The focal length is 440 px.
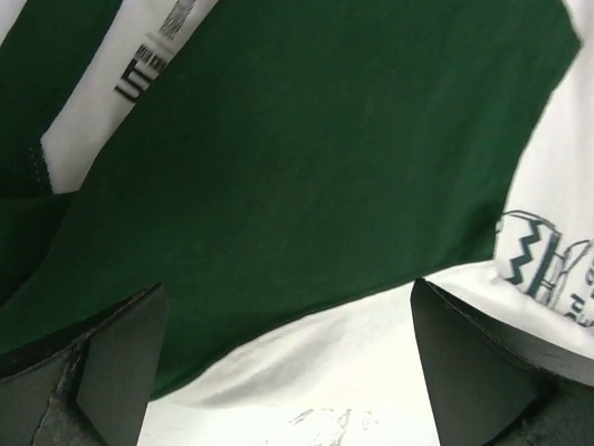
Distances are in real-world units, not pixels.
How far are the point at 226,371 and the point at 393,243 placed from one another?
11.2 cm

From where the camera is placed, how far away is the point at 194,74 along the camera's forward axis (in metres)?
0.17

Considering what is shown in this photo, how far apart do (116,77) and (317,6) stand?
89 mm

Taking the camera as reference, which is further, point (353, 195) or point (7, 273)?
point (353, 195)

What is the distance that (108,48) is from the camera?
15.5 cm

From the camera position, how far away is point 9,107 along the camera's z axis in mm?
143

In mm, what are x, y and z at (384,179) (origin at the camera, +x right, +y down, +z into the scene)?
(46, -23, 230)

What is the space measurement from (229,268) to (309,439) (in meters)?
0.13

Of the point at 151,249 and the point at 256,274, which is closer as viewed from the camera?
the point at 151,249

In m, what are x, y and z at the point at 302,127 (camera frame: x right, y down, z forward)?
(0.002, -0.043, 0.199)

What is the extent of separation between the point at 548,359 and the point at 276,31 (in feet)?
0.51

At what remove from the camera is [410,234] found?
0.25 meters

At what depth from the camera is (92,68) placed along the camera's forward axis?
0.506ft

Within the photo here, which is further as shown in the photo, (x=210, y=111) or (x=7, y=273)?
(x=210, y=111)

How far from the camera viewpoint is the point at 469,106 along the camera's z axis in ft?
0.82

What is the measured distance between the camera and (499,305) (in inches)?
12.00

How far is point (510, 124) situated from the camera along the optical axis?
27.1cm

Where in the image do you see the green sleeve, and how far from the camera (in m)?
(297, 138), 0.199 m
